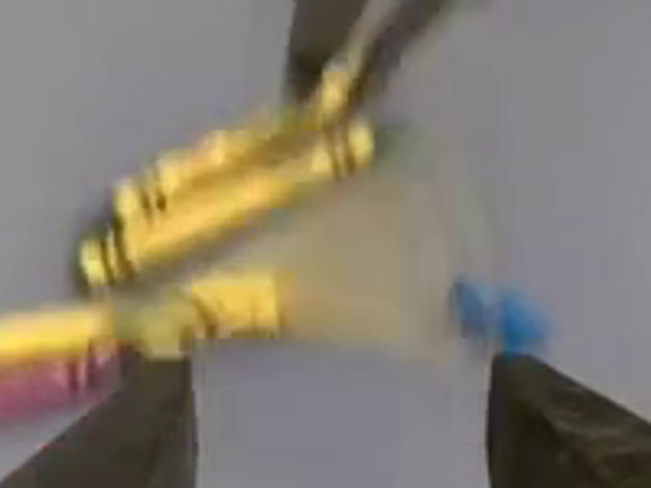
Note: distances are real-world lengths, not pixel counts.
Kindly provide the distance between the spot at x=584, y=1 and the spot at x=262, y=265. roughly 12.3 centimeters
Kindly provide the distance between the spot at x=447, y=398 and the spot at x=323, y=284. roughly 3.9 centimeters
Kindly provide the distance between the spot at x=629, y=483 and the spot at x=27, y=229. roughly 19.5 centimeters
Which one is farther, camera-wise: the spot at x=629, y=483 or the spot at x=323, y=284? the spot at x=323, y=284
Could you estimate how far the spot at x=27, y=229 is from the camera? roughly 24.9 centimeters
distance camera the spot at x=584, y=1 roughly 30.2 centimeters
Let me know the depth of the spot at x=366, y=356. roughly 24.6 centimeters
Tell me if the spot at x=262, y=265 is nearer to the camera than 55 centimeters. Return a boolean. true
